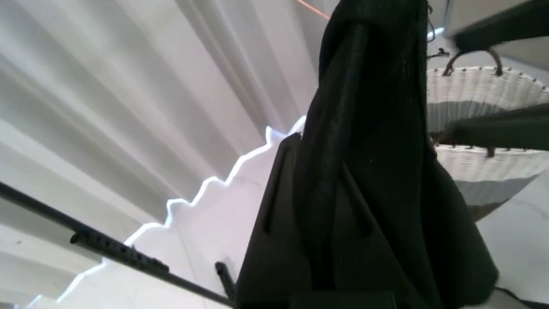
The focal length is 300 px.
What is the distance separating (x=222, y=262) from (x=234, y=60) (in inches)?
32.12

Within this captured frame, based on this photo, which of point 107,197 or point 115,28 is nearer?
point 115,28

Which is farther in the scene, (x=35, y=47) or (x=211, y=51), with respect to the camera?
(x=211, y=51)

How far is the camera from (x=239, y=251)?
4.210 ft

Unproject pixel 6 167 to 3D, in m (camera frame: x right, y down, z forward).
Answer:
(-0.807, 0.040, 0.906)

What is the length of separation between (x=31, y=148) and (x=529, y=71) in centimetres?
194.8

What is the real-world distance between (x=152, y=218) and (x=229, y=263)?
0.418 metres

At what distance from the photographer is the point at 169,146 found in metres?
1.136

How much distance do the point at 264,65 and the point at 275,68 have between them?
0.048 metres

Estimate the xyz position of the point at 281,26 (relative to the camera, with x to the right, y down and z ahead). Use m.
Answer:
(0.024, -0.433, 1.015)

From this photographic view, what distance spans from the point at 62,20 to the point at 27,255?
0.901 m

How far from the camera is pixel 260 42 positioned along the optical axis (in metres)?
1.015

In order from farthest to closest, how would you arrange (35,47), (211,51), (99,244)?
(211,51) > (35,47) > (99,244)

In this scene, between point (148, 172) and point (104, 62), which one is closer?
point (104, 62)

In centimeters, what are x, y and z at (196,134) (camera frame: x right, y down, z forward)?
(-29.6, -7.6, 115.3)

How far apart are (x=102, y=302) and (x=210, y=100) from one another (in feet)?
3.418

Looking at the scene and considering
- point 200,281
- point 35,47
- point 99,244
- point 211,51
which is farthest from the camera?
point 200,281

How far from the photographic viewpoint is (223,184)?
4.805 ft

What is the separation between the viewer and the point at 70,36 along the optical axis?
0.781 m

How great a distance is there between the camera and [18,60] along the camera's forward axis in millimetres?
767

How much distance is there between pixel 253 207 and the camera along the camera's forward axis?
1.375 meters

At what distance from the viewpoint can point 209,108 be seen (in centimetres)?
109.2

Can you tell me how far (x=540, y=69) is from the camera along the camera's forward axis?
1.302 m
